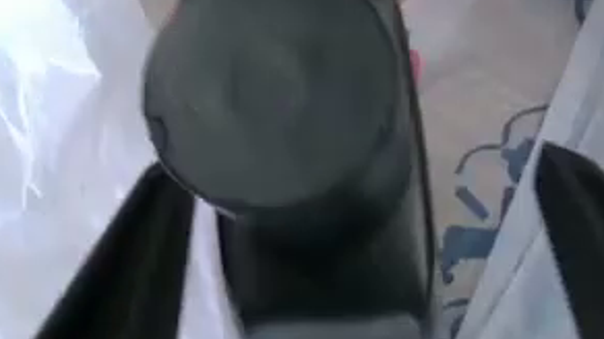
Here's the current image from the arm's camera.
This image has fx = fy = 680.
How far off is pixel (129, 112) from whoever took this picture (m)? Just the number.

0.122

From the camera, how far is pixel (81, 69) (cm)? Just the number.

11.6

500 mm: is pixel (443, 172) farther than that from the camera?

nope

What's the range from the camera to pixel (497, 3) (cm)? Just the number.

21.0

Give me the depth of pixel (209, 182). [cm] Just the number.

7.8

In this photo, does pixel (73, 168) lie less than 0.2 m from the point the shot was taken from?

yep

